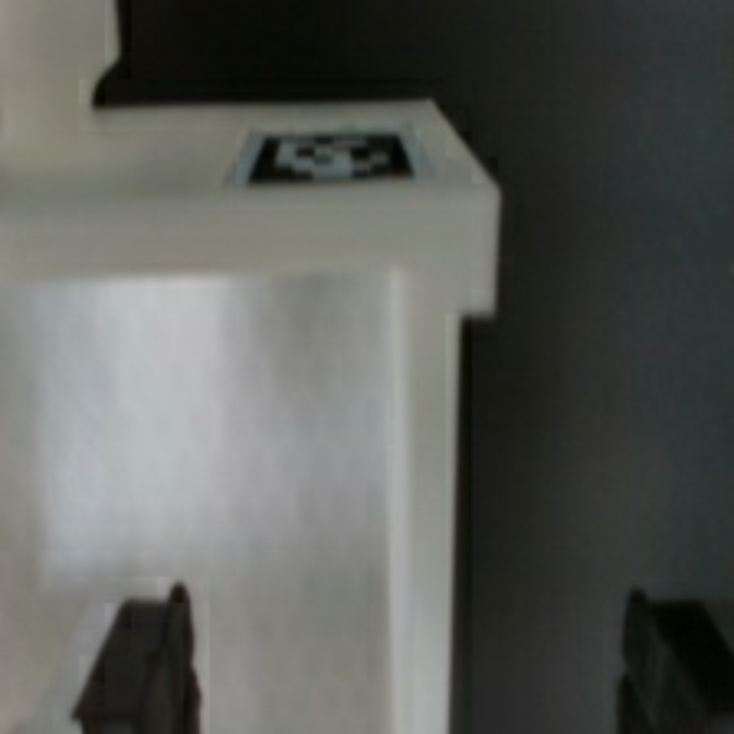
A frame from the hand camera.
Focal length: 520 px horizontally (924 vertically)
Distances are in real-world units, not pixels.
Pixel <211, 529> lies at a distance from pixel <368, 132> of about sixty-two millimetres.
Pixel <663, 70> lies at a distance from pixel <96, 525> of about one hundred twenty-two millimetres.
Pixel <60, 414> lies at a distance from pixel <57, 581> of about twenty-two millimetres.
From the viewpoint of this photo, pixel <57, 581> is one hundred ten millimetres away.
Comparing pixel <96, 525> and pixel <368, 132>, the smaller distance from the camera belongs to pixel <368, 132>.
The camera sees pixel <476, 142> at a depth of ninety-six millimetres.
